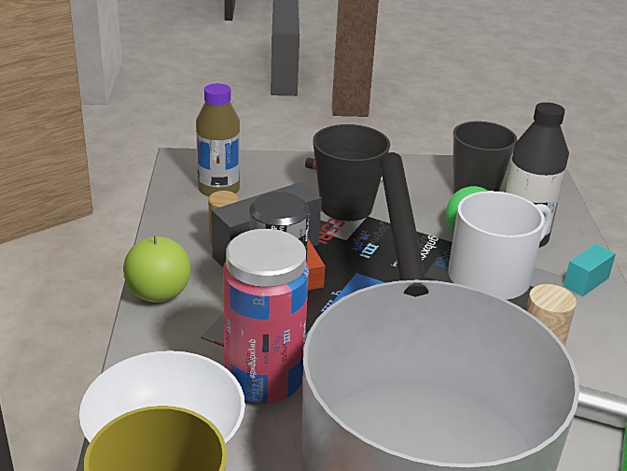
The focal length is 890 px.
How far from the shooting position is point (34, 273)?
2.037 meters

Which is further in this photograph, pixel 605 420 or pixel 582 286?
pixel 582 286

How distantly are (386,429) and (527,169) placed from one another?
0.344m

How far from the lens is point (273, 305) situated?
2.311 feet

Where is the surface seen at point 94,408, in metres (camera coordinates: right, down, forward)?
(-0.179, 0.142, 0.724)

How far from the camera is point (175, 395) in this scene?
76.5 centimetres

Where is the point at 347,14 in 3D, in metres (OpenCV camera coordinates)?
(0.099, -0.644, 2.597)

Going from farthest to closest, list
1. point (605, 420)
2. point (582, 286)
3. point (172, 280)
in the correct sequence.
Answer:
point (582, 286)
point (172, 280)
point (605, 420)

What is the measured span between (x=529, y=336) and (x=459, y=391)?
0.338ft

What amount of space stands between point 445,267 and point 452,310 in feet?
0.687

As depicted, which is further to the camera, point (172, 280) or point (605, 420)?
point (172, 280)

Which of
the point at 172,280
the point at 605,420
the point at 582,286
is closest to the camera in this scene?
the point at 605,420

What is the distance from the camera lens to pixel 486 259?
2.902 ft

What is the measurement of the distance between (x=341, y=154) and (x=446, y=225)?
0.482ft

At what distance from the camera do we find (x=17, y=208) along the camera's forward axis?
6.906 ft

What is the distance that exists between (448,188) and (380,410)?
0.404 metres

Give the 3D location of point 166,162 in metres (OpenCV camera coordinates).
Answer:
(-0.185, -0.092, 1.116)

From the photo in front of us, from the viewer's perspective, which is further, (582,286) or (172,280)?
(582,286)

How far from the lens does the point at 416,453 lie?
0.726m

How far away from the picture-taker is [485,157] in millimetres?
1011

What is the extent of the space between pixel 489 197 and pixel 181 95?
2.055 meters

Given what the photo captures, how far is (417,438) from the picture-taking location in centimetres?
73.9

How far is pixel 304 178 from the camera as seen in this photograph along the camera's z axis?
1097mm
